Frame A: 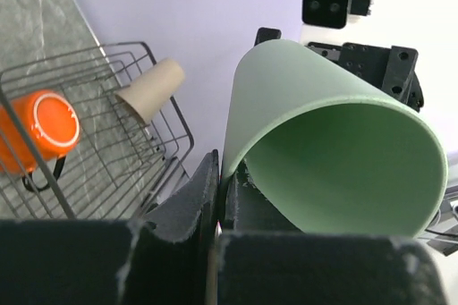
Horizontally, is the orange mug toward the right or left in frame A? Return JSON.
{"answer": "left"}
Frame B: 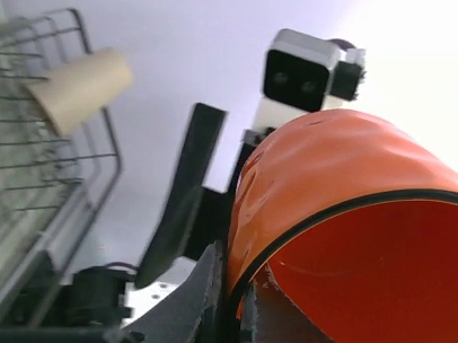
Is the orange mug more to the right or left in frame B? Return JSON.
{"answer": "right"}
